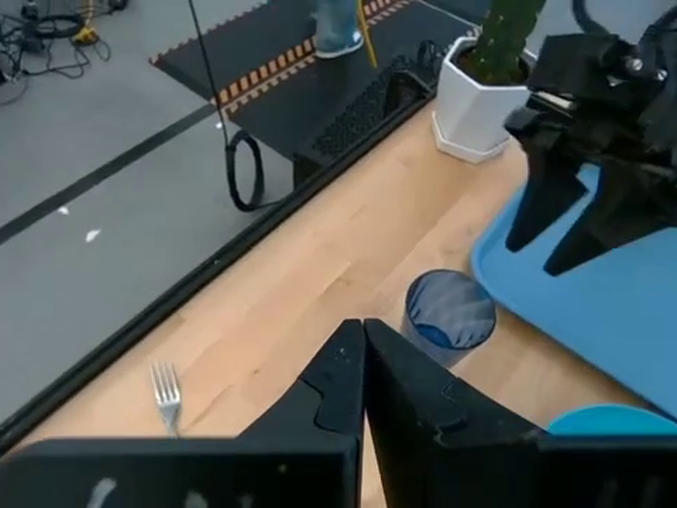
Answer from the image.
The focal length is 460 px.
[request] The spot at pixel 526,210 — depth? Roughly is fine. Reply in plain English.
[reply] The depth is 327 mm.
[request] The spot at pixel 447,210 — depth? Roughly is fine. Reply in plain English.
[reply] The depth is 666 mm.
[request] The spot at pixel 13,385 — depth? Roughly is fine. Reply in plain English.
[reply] The depth is 1239 mm.
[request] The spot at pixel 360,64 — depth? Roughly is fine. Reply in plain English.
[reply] The depth is 2025 mm.
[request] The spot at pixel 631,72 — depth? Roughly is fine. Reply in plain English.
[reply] The depth is 250 mm.
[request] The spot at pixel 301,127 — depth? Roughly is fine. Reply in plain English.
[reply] The depth is 1772 mm.
